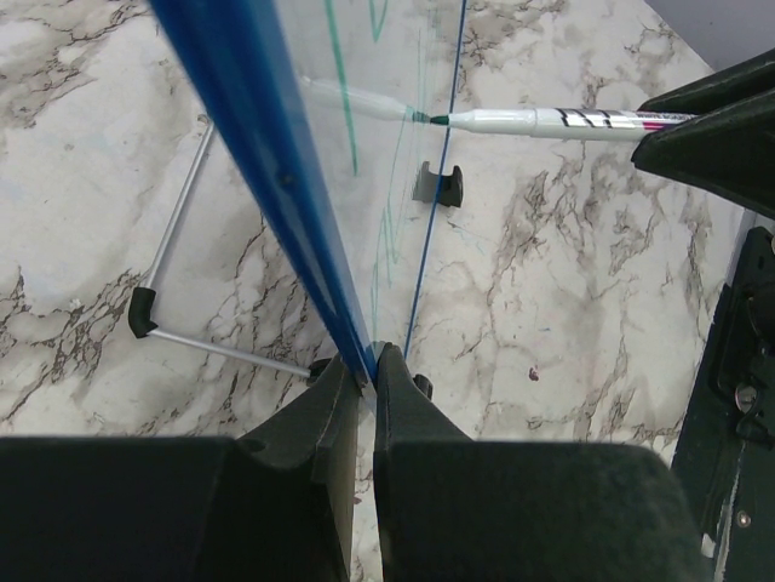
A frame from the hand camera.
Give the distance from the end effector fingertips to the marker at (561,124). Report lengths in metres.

around 0.101 m

